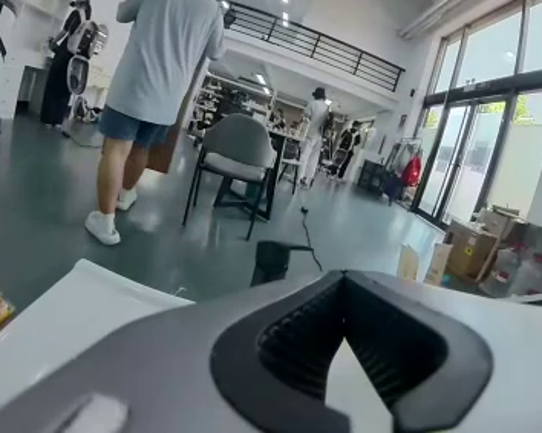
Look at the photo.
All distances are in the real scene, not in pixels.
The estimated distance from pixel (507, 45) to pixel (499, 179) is 2.49 metres.
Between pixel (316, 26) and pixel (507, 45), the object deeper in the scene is pixel (316, 26).
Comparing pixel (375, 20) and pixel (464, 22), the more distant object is pixel (375, 20).
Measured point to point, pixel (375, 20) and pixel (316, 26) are 1.81 metres apart.
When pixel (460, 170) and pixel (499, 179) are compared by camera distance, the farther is pixel (460, 170).
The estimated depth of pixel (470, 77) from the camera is 2.70 metres.
